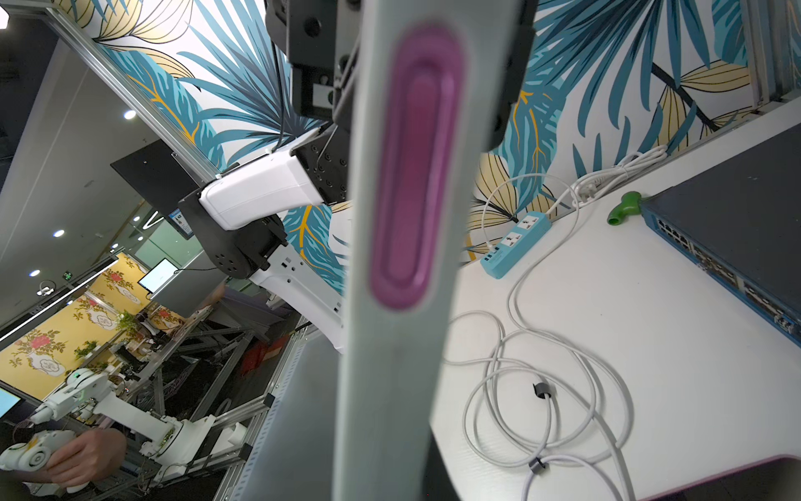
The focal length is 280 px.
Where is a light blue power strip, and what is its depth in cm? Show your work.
Position in the image: (532, 226)
Edge pixels: (487, 272), (545, 214)
Span in pixels = sqrt((545 - 487)^2 + (272 - 214)^2) = 82 px
Physical span: about 16.4 cm
Distance from the camera = focal length * physical span / span in pixels = 280 * 16.4 / 82 = 56.0 cm
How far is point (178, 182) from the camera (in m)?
0.772
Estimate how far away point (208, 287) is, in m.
0.899
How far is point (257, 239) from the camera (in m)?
0.386
